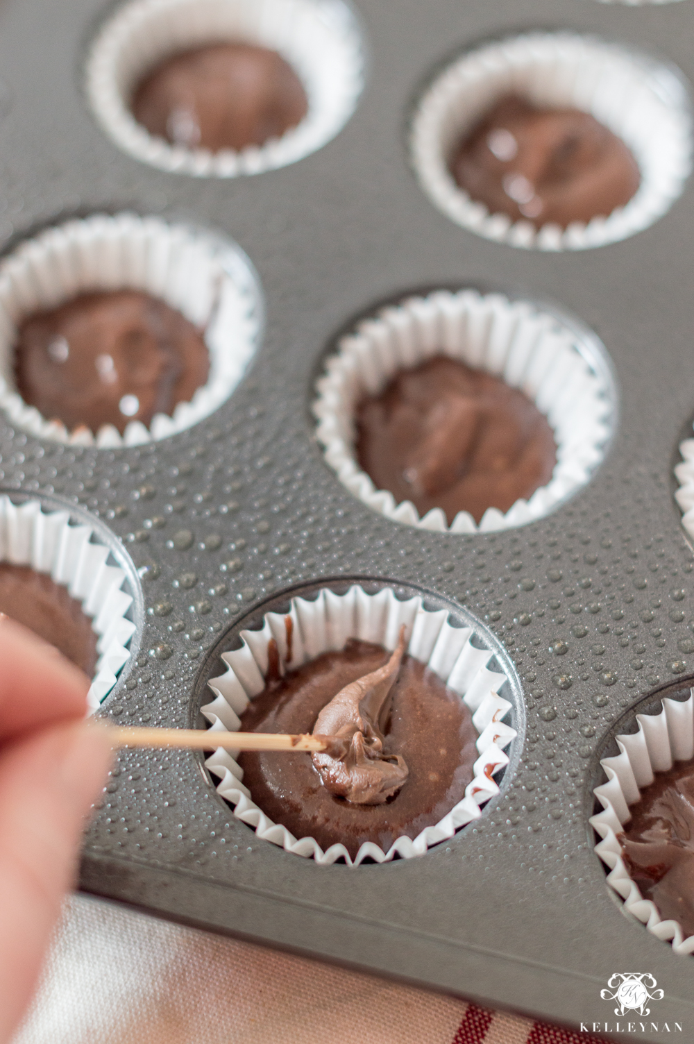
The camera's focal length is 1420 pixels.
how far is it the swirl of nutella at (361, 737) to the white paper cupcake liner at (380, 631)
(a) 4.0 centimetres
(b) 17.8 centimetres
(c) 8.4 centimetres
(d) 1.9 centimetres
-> (a)
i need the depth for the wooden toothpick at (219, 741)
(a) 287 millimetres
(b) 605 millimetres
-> (a)
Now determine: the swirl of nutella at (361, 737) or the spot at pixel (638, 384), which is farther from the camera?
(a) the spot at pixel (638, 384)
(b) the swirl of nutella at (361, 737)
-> (a)
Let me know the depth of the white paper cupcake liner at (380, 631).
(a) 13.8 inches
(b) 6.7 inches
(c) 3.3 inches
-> (a)
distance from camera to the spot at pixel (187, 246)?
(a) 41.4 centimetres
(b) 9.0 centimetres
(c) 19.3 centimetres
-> (a)
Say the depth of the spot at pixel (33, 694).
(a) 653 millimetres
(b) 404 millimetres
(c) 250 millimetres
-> (c)
